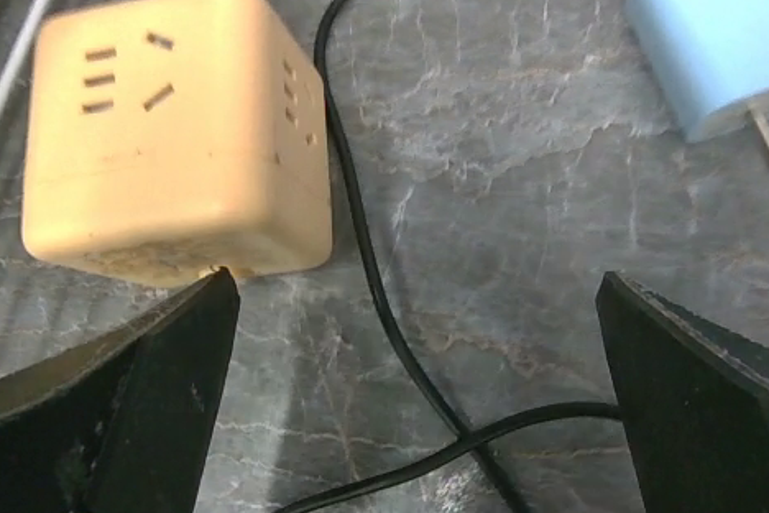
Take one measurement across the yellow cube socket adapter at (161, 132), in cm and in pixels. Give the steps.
Real size ~ 6.8 cm
Opposite edges: (29, 141), (324, 123)
Size in pixels = sqrt((324 - 29)**2 + (141 - 123)**2) = 296 px
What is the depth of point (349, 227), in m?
0.18
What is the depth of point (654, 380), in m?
0.12
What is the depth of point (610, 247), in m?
0.17
